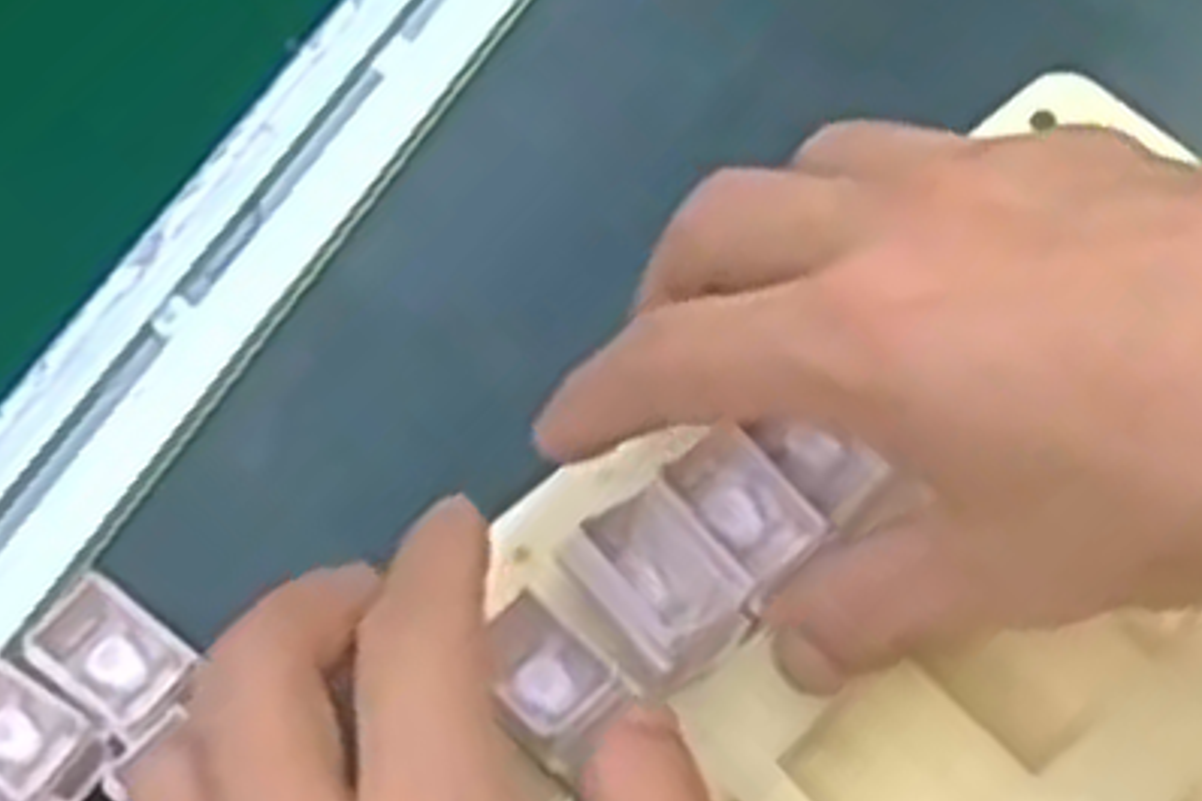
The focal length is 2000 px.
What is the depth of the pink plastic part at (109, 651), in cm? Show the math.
Endpoints: (52, 604), (172, 713)
True span ≈ 3.3 cm
Apparent span = √((172 − 52)² + (713 − 604)²) = 162 px
Distance = focal length × true span / apparent span = 2000 × 3.3 / 162 = 40.7 cm
